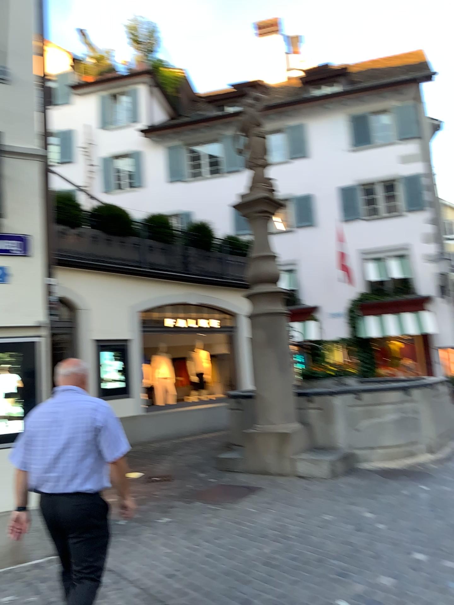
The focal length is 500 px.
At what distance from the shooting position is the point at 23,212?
15.5 feet

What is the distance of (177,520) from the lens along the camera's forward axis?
472 cm

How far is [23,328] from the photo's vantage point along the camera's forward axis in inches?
179

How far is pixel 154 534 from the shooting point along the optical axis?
4.44 meters

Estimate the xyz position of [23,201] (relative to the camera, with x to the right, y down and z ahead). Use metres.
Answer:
(-1.90, -0.90, 4.72)

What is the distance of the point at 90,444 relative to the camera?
9.12ft

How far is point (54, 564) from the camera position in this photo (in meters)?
4.02

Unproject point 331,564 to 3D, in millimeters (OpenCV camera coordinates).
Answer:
(768, 1966, 3668)

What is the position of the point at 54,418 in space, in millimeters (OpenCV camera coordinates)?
(-938, 669, 2744)

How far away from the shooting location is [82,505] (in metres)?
2.69

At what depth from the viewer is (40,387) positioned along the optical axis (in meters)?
4.69

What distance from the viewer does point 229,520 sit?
463 cm

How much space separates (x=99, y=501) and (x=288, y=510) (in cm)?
257

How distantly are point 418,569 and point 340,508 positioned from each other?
1.27m
